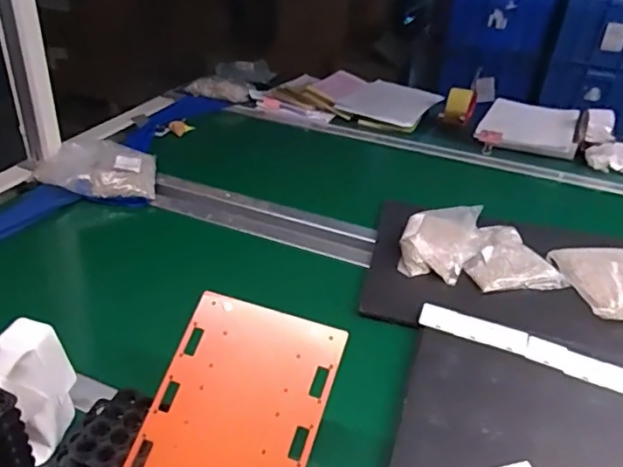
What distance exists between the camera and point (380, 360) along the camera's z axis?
0.735 metres

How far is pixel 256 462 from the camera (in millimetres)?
491

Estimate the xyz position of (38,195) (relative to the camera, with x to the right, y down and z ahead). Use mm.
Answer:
(-516, -72, 1023)

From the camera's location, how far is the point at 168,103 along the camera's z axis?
5.008 feet

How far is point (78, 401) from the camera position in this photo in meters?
0.633

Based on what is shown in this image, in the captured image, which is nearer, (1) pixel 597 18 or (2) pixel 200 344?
(2) pixel 200 344

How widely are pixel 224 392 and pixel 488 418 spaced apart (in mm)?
322

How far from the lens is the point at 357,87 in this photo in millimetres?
1574

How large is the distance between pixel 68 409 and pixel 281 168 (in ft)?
3.009

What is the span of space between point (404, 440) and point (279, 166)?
0.908m

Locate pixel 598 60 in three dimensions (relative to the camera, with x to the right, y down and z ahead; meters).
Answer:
(1.108, -0.668, 2.290)

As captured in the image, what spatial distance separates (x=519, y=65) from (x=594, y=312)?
1.788m

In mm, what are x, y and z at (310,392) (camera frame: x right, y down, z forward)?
(-2, 152, 524)

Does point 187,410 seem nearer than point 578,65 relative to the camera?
Yes

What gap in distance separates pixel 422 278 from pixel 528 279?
0.162 metres

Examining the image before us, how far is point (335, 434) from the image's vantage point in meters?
0.635

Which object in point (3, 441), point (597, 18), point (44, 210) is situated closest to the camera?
point (3, 441)

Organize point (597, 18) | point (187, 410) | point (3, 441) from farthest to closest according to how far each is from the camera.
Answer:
point (597, 18) > point (187, 410) > point (3, 441)

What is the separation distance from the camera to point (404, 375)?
0.710 m

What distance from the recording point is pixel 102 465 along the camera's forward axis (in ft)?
1.766

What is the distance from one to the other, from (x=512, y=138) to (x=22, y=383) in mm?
1170

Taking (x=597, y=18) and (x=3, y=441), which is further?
(x=597, y=18)

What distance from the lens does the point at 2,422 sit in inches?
17.37
